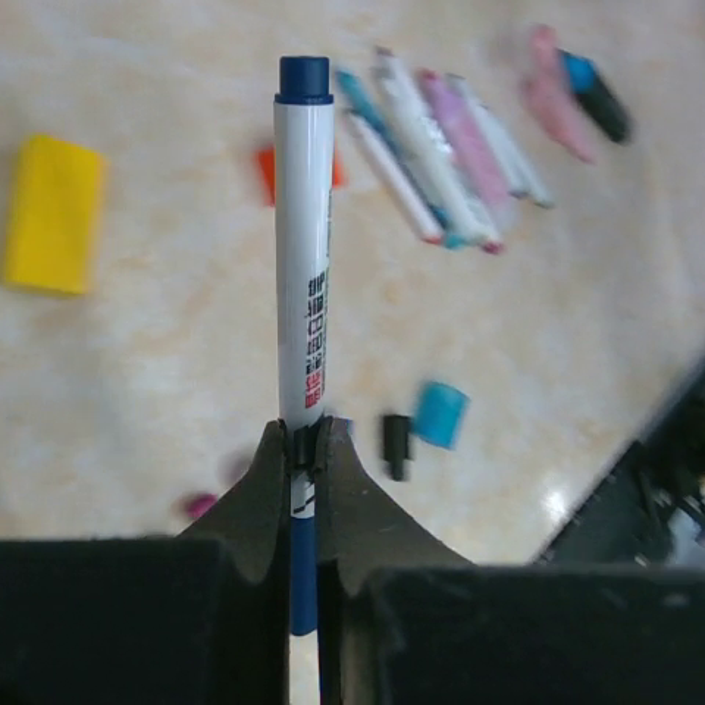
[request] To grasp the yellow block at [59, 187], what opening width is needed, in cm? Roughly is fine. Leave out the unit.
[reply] 3
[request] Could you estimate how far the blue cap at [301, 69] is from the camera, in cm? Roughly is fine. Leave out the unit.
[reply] 11
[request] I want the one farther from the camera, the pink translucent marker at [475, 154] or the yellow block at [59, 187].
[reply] pink translucent marker
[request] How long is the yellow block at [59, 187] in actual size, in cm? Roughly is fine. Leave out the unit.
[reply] 5
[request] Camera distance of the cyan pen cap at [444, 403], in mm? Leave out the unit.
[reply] 345
